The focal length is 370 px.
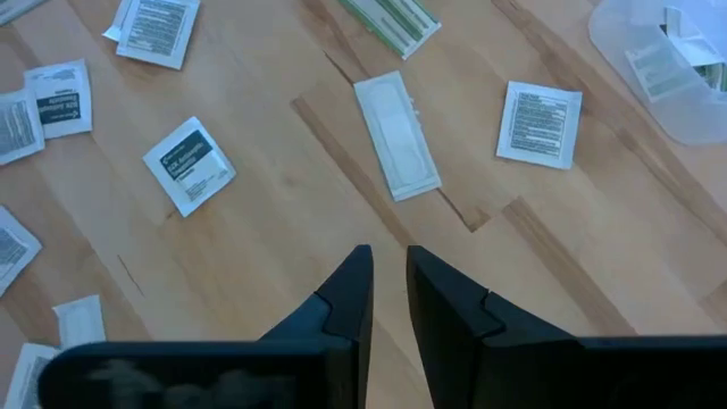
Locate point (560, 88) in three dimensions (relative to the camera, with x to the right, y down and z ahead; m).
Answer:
(0.142, -0.081, 0.261)

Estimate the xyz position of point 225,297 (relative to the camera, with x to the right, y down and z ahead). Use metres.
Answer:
(-0.095, 0.066, 0.257)

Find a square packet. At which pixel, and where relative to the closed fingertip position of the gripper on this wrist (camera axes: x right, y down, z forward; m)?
(540,123), offset (0.114, -0.074, 0.148)

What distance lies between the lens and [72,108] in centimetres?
27.4

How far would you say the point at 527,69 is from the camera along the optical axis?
0.263m

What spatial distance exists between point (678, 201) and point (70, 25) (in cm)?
46.3

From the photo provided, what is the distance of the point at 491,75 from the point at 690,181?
153 mm

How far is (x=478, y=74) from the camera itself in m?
0.265

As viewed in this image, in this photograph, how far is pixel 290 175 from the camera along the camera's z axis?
263mm

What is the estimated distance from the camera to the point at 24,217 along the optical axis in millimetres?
268

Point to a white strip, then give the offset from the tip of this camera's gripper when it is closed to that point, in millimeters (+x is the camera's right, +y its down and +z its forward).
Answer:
(395,134), offset (14, -66, 153)

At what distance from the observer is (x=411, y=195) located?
25.8cm

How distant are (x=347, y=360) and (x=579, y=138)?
26.8 cm

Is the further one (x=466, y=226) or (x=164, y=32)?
(x=164, y=32)

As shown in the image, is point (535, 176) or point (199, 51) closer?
point (535, 176)

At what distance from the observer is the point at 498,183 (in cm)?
25.6

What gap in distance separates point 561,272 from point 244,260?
0.218 meters

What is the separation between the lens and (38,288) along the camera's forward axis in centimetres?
26.2
